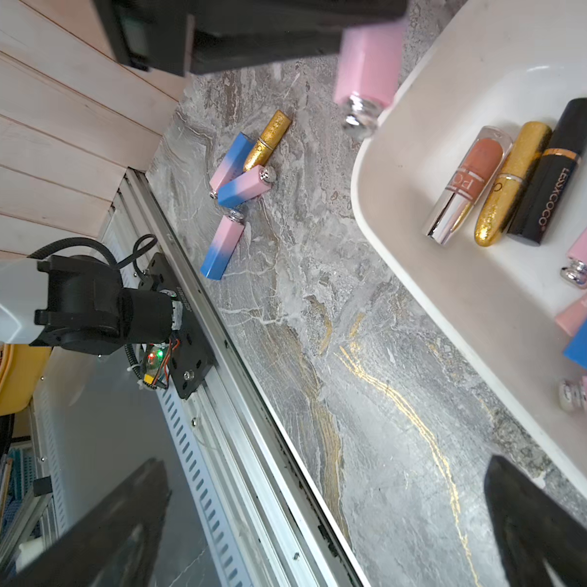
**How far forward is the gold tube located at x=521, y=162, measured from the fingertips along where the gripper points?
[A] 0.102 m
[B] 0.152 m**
[B]

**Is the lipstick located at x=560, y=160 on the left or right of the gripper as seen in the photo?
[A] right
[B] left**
[A]

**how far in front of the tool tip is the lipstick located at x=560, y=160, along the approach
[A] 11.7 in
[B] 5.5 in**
[B]

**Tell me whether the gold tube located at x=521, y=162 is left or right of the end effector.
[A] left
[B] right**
[B]

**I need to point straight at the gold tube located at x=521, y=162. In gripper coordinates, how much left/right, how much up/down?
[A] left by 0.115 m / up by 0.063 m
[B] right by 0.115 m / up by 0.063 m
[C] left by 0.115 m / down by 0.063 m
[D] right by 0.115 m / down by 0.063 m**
[B]

